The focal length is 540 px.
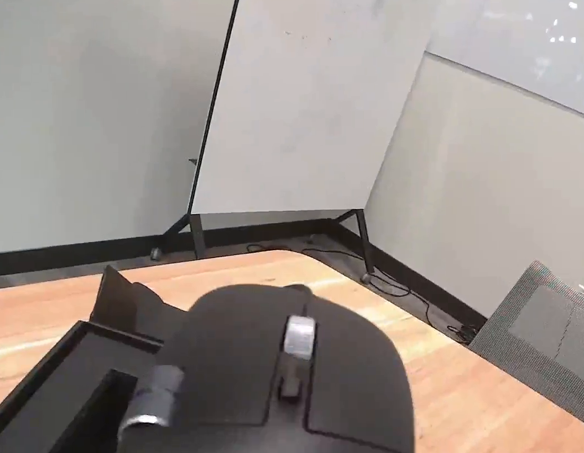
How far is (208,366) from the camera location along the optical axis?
10.6 centimetres

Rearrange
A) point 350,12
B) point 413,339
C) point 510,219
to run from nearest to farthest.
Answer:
point 413,339 → point 350,12 → point 510,219

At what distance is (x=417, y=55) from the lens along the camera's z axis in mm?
2869

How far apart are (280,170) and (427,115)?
37.67 inches

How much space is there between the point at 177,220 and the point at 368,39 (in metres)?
1.202

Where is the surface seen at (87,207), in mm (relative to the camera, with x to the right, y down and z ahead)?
(-851, -101, 2237)

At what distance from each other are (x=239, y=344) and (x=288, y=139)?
243.6 cm

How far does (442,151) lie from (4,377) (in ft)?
8.773

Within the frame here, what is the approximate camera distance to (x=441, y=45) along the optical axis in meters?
2.927

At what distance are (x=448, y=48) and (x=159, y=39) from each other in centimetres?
152.8

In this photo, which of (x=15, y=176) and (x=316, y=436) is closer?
(x=316, y=436)

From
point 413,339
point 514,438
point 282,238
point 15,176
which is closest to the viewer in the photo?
point 514,438

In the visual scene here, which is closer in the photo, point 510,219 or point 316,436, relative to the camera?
point 316,436

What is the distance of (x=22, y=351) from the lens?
658 millimetres

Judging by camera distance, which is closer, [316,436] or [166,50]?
[316,436]

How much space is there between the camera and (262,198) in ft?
8.412

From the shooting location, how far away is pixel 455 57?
2.879 meters

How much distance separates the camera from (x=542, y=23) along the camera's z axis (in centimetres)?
256.9

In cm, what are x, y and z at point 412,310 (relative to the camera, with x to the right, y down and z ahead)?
(66.7, 43.2, 292.3)

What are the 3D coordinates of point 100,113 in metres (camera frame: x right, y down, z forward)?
(-0.727, -0.449, 2.096)

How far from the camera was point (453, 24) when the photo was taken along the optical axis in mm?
2867

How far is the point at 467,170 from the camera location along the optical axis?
285.9 cm

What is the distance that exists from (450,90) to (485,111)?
0.764 feet
